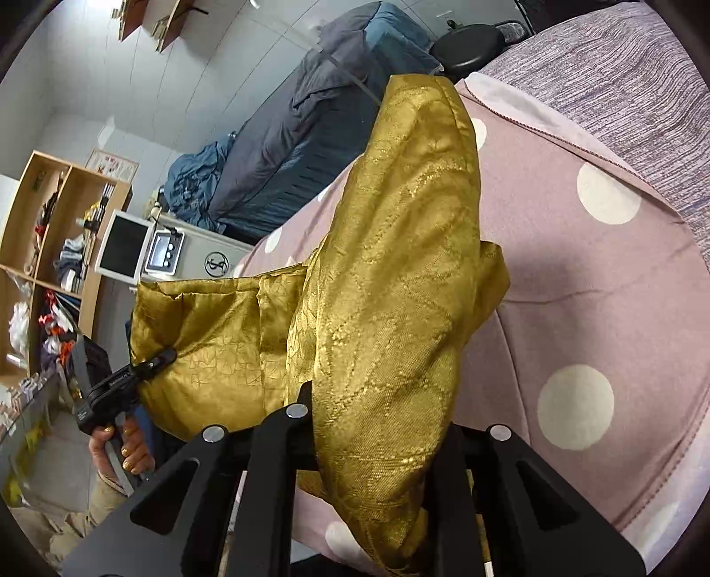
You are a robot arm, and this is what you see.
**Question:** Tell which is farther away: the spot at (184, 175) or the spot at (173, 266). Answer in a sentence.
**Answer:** Of the pair the spot at (184, 175) and the spot at (173, 266), the one farther out is the spot at (184, 175).

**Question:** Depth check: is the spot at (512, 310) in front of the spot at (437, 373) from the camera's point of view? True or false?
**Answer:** False.

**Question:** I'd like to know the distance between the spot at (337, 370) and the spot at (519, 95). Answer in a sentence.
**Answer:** Taking depth into account, the spot at (337, 370) and the spot at (519, 95) are 374 millimetres apart.

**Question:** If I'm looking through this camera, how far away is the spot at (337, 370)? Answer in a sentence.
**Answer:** The picture puts the spot at (337, 370) at a depth of 77 millimetres.

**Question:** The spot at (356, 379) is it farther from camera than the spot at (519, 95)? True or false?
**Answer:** False.

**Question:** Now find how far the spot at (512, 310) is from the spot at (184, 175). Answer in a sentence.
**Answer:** The vector from the spot at (184, 175) to the spot at (512, 310) has a length of 2132 millimetres.

